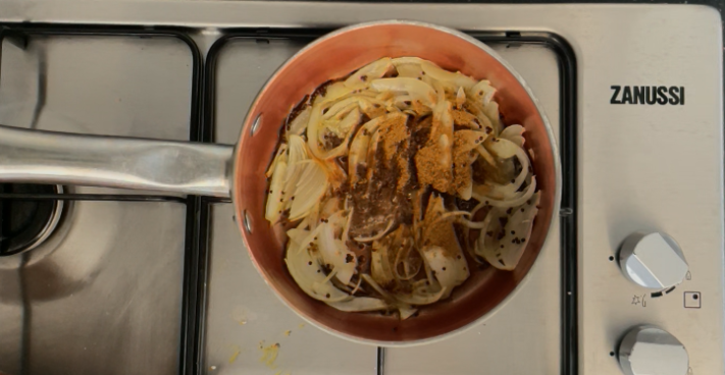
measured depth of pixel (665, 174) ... 379 mm.
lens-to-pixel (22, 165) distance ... 315 mm.
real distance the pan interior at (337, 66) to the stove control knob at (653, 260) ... 214 mm.
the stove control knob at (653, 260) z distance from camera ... 356 mm.
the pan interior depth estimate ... 381 mm.
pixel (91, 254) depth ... 392 mm.
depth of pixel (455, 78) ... 377 mm.
